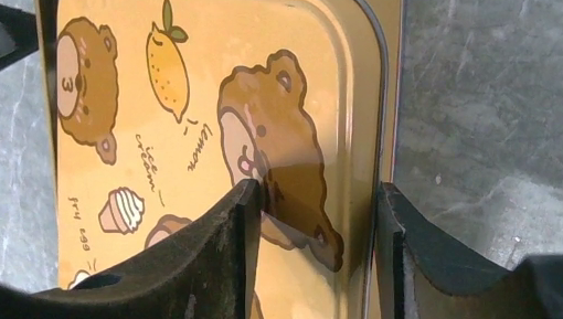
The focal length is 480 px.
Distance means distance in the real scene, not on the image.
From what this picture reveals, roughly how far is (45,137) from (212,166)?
31.4cm

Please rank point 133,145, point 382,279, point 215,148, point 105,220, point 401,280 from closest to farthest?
point 401,280
point 382,279
point 215,148
point 133,145
point 105,220

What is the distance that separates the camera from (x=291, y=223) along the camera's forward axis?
0.467 ft

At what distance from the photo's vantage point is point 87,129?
22.7 centimetres

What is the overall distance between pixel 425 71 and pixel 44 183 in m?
0.38

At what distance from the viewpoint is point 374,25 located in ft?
0.41

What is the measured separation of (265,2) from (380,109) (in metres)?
0.04

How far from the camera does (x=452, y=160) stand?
17.1cm

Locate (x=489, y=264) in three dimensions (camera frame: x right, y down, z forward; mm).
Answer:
(36, 18, 81)

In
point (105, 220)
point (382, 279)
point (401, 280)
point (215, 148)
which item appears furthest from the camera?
point (105, 220)

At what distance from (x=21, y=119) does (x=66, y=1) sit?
0.27 meters

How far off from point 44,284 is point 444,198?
44.5cm

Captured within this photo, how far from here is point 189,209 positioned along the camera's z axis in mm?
183

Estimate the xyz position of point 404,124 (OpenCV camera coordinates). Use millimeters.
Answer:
(48, -14, 182)

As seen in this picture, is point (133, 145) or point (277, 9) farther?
point (133, 145)

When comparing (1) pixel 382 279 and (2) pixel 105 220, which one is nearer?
(1) pixel 382 279

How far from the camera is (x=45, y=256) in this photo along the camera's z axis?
48.1 cm

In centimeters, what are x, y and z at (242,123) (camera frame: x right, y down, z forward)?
(-1.2, -1.1, 15.0)

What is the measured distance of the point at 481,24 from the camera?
0.15 metres

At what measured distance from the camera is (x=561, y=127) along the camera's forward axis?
14.2 centimetres

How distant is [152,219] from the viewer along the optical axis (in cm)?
20.4

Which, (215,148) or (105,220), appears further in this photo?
(105,220)

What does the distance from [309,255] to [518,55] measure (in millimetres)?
92
